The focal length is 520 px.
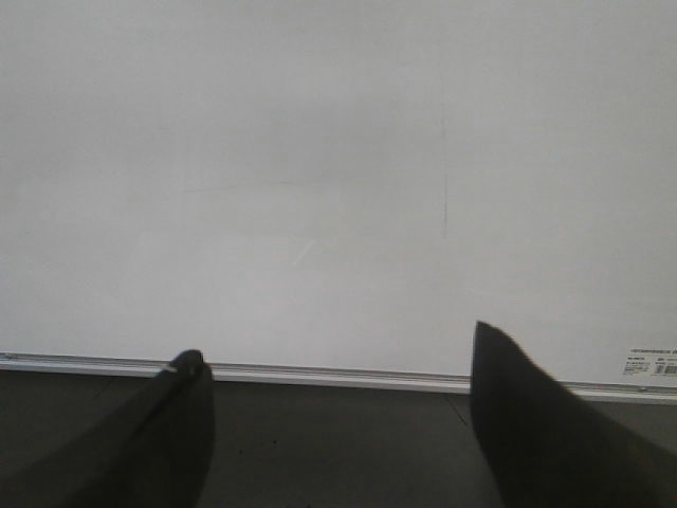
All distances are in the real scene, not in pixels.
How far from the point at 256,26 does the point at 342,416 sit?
0.901 m

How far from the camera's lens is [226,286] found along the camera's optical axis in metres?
0.397

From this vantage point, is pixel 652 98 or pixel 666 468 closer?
pixel 666 468

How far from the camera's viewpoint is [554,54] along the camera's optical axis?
1.013 feet

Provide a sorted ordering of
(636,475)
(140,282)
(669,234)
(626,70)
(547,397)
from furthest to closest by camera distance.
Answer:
(140,282), (669,234), (626,70), (547,397), (636,475)

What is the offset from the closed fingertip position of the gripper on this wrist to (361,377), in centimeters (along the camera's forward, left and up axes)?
(31.2, -1.8, -7.9)

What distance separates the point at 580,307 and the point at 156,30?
0.344m

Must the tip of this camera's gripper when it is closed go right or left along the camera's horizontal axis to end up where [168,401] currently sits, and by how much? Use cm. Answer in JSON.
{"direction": "left", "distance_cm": 3.1}

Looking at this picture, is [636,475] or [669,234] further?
[669,234]

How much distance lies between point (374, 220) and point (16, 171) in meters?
0.250

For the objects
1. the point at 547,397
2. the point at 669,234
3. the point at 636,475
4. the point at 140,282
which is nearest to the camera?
the point at 636,475

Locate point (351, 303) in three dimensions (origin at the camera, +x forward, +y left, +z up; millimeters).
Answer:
(397, -12, -47)

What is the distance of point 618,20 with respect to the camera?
298mm

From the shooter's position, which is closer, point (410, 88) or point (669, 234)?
point (410, 88)

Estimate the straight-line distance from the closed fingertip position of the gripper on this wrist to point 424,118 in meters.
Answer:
0.246

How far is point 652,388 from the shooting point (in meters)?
0.415

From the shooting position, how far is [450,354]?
1.358 ft

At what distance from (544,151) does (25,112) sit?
1.103ft

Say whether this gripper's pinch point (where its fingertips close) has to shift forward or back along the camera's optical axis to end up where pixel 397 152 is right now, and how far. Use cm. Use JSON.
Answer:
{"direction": "forward", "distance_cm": 22.5}

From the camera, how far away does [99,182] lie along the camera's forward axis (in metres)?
0.363

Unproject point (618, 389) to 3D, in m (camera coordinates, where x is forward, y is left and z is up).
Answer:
(0.419, -0.225, -0.118)

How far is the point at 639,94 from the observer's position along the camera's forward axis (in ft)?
1.037

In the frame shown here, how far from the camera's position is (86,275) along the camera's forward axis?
399 mm

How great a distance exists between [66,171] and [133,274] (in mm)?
87

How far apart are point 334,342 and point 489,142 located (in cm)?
19.2

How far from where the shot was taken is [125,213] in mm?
373

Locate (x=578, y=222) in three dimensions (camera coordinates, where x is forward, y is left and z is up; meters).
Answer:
(0.356, -0.165, 0.013)
